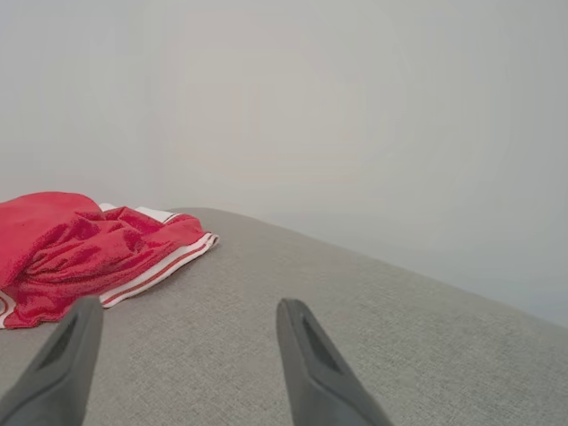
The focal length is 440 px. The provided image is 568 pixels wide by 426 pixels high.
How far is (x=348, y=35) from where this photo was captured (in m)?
0.490

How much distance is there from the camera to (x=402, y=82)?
0.479m

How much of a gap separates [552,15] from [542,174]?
0.423 feet

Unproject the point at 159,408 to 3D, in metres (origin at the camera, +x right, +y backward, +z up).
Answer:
(-0.073, -0.249, -0.116)

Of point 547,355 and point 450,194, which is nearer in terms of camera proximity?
point 547,355

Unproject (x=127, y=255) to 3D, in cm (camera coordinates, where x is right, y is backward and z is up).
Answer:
(-13.3, -36.1, -3.6)

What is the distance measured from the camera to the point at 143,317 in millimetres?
326

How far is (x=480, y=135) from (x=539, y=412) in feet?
0.852

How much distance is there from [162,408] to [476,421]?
17.3 cm

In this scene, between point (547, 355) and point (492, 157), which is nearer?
point (547, 355)

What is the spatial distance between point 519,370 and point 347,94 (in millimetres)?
324

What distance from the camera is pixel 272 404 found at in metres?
0.258

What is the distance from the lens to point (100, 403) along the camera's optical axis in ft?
0.817

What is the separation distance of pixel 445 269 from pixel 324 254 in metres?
0.164

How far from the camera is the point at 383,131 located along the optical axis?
51.1 centimetres

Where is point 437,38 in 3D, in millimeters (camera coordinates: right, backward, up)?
(134, -441, 157)

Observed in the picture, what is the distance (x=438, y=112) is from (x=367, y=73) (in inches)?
3.23

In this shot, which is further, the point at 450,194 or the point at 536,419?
the point at 450,194

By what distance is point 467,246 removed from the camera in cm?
49.8

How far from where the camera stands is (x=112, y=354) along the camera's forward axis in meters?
0.287

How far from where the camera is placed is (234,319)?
327 mm
